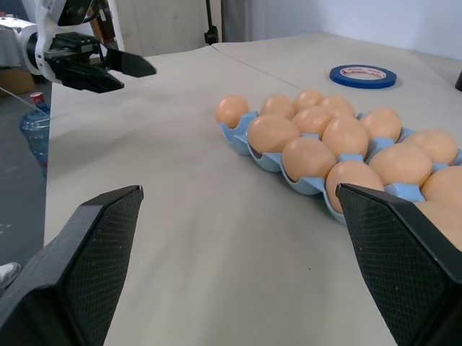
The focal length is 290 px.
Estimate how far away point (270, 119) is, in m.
0.279
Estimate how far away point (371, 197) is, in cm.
8.3
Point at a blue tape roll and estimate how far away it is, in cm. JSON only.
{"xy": [339, 73], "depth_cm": 54.8}
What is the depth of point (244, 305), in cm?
17.8
